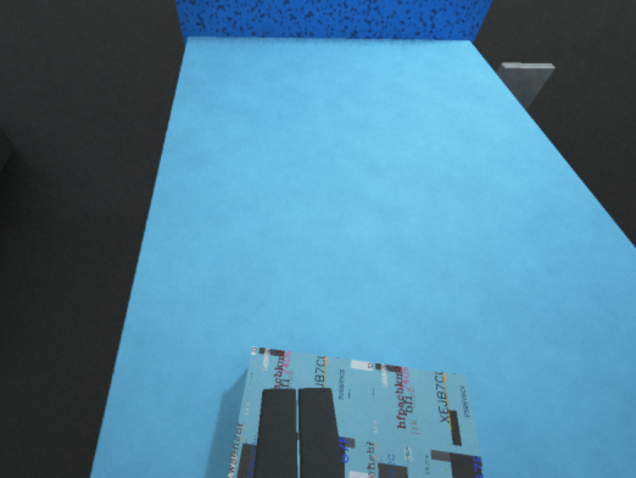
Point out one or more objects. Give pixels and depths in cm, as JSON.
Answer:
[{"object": "book", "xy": [381, 445], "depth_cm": 27.3}]

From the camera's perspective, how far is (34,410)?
2.548 ft

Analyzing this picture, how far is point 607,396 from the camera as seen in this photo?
1.167 feet

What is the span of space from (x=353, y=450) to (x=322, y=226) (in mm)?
258

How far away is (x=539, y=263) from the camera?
447 millimetres

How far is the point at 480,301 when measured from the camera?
40.3 centimetres

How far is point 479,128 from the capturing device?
2.004 feet

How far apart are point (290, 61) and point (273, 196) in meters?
0.381

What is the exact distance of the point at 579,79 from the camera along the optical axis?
2091mm

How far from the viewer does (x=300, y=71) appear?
2.195 feet

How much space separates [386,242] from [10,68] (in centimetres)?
225.8

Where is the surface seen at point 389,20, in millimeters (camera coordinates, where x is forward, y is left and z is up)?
(754, -152, 482)

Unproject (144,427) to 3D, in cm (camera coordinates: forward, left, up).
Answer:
(28.4, 15.8, -17.1)

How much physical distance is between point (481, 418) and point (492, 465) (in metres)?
0.037

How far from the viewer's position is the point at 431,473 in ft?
0.874
